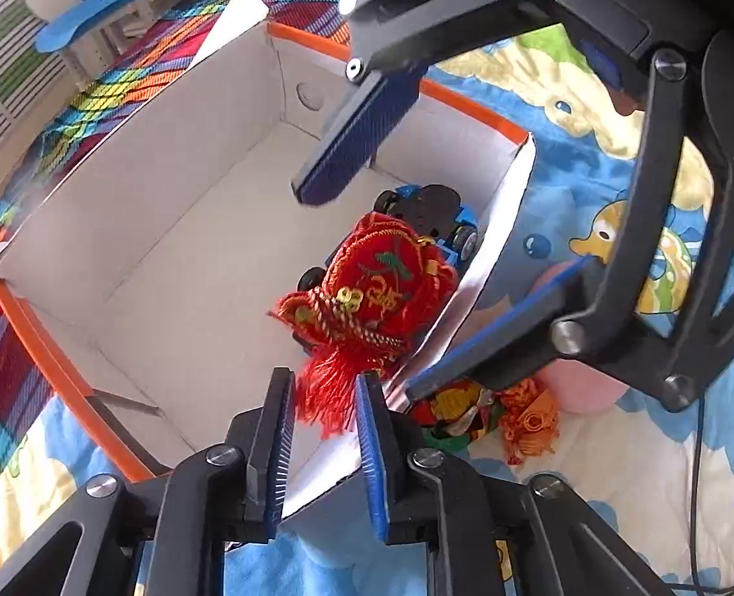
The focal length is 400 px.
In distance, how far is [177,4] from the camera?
0.523m

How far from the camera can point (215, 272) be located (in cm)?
23.5

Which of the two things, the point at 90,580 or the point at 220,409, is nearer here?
the point at 90,580

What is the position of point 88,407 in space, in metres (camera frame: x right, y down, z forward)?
(-0.108, 0.045, 0.124)

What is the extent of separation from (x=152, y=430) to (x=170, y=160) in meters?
0.156

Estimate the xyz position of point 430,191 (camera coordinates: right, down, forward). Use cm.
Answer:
(3.6, -5.9, 21.4)

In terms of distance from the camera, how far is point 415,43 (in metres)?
0.087

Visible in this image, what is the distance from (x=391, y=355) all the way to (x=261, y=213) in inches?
6.03

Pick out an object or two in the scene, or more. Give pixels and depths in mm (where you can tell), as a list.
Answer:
- orange-red toy (506, 416): 189 mm
- blue toy car (438, 217): 204 mm
- black cable (693, 486)
- blue chair (86, 17): 607 mm
- white cardboard box (166, 230): 241 mm
- red embroidered pouch (377, 288): 139 mm

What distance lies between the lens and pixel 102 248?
19.6 centimetres

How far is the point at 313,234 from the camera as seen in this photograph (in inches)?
9.69

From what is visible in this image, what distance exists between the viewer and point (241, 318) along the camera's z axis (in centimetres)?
22.5

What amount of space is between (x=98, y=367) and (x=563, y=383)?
0.832 ft

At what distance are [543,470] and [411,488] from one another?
0.156 meters

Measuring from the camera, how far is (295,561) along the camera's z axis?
17.2 cm

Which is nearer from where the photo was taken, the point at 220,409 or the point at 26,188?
the point at 220,409

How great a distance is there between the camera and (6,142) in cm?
101.2

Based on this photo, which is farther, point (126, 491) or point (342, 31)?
point (342, 31)
